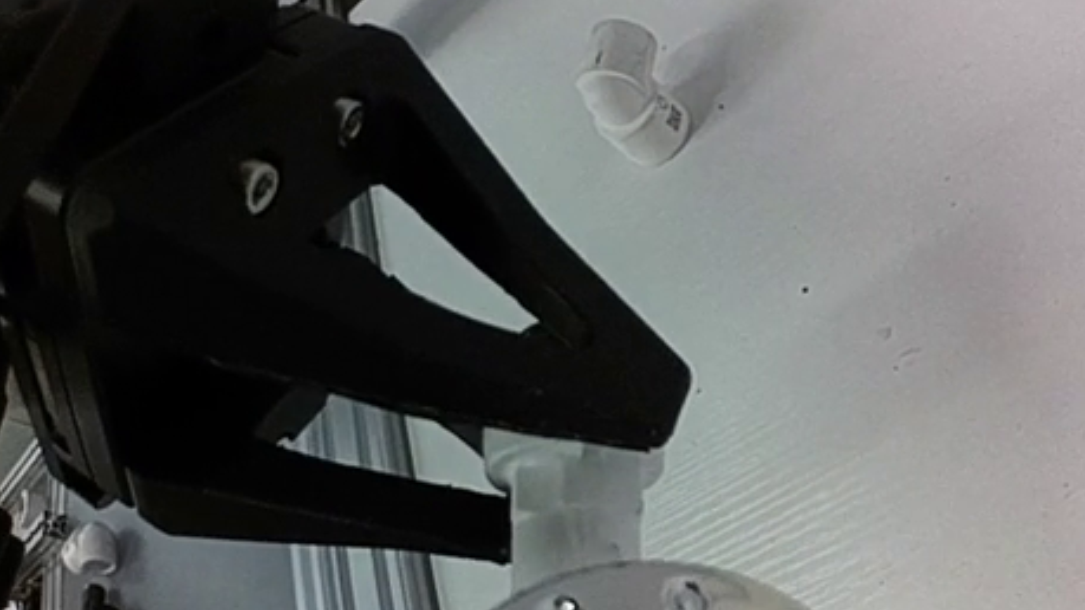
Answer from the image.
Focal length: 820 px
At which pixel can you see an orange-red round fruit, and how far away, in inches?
no orange-red round fruit in view
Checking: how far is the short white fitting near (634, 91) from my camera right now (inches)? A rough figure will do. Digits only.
14
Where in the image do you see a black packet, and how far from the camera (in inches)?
not found
